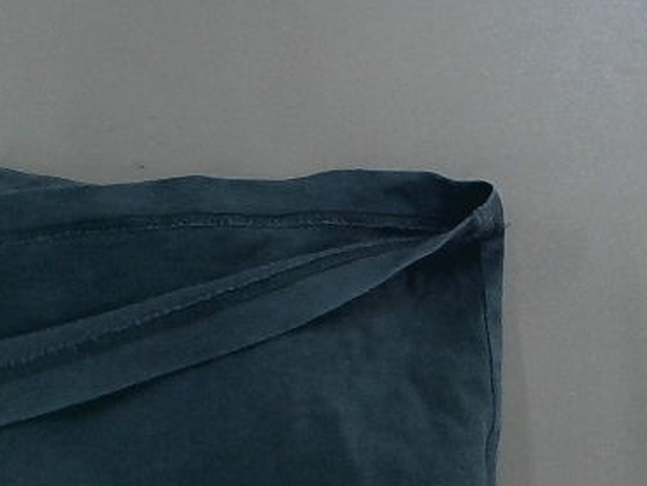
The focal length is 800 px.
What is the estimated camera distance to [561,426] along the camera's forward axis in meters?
0.284

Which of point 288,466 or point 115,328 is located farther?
point 115,328

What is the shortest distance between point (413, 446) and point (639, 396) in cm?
8.4

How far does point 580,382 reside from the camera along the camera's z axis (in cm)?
28.6

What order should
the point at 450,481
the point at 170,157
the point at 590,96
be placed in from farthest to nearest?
the point at 170,157 > the point at 590,96 > the point at 450,481

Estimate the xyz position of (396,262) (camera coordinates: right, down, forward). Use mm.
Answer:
(27, 8, 301)

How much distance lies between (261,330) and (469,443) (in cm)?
8.7

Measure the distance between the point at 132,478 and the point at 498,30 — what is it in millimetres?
221

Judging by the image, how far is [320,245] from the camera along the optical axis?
307mm

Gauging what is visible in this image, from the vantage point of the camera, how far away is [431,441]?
0.284 m

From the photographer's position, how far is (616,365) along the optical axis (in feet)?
0.934

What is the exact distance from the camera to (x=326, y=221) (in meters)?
0.309

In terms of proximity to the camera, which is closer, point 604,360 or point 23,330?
point 604,360

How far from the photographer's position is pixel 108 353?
310 millimetres

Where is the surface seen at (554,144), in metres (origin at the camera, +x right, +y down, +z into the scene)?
(0.090, -0.038, 0.305)

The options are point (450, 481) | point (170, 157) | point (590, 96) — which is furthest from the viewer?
point (170, 157)

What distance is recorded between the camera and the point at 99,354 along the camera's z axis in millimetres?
310

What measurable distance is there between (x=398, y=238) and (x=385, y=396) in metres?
0.059

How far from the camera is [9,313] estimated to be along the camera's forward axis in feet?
1.049

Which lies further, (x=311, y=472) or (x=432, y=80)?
(x=432, y=80)

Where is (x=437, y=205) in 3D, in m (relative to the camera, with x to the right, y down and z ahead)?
(0.044, -0.014, 0.303)

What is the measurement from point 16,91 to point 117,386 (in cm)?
13.8

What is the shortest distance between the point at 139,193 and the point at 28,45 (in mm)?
92
